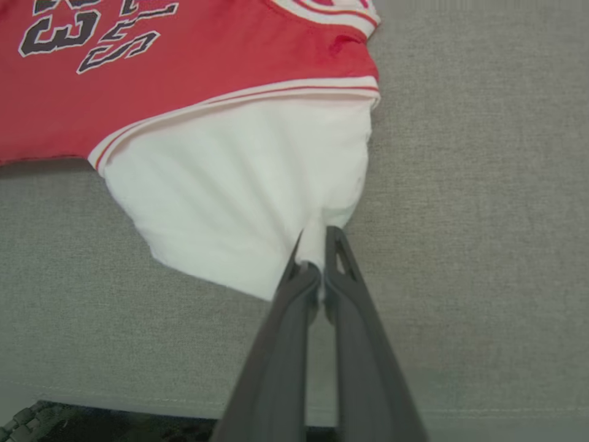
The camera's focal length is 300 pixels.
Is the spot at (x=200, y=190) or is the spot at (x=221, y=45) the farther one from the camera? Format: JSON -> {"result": "spot at (x=221, y=45)"}
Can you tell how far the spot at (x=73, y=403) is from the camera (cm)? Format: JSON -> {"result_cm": 20.9}
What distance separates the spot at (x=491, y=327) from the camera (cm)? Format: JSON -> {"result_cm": 16.0}
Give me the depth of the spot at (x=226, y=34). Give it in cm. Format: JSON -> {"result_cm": 20.6}
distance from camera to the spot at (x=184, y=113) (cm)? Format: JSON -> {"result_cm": 17.6}
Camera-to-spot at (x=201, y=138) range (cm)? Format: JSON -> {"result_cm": 17.2}
